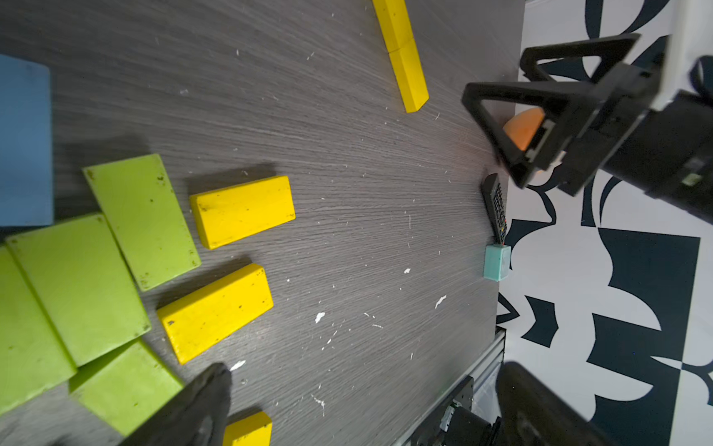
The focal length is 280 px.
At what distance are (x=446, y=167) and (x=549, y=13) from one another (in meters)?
0.49

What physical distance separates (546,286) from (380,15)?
2.051 feet

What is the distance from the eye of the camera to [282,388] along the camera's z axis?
22.8 cm

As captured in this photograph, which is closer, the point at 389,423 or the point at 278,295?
the point at 278,295

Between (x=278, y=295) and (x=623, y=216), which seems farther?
(x=623, y=216)

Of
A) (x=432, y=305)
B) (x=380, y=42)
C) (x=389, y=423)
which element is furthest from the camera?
(x=432, y=305)

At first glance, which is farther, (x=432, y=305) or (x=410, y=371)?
(x=432, y=305)

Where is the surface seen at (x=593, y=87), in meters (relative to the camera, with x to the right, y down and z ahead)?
(0.134, -0.072, 0.156)

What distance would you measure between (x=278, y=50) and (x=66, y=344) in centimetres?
19.3

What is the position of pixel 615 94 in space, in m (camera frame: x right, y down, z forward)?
(0.143, -0.066, 0.153)

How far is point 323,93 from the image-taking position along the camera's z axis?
0.23m

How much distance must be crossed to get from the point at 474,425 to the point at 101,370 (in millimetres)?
470

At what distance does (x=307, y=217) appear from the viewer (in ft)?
0.75

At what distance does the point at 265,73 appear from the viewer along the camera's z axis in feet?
0.63

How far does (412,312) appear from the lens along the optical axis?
0.36 m

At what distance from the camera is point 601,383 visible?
565 millimetres

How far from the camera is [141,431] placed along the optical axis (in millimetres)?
67

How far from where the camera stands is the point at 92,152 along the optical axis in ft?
0.44

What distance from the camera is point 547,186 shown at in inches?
24.08

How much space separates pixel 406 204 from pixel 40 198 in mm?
287

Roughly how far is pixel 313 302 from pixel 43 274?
163mm

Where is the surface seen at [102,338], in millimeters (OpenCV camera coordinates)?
(-119, 51, 132)

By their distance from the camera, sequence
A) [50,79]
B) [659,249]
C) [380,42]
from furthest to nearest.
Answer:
[659,249], [380,42], [50,79]
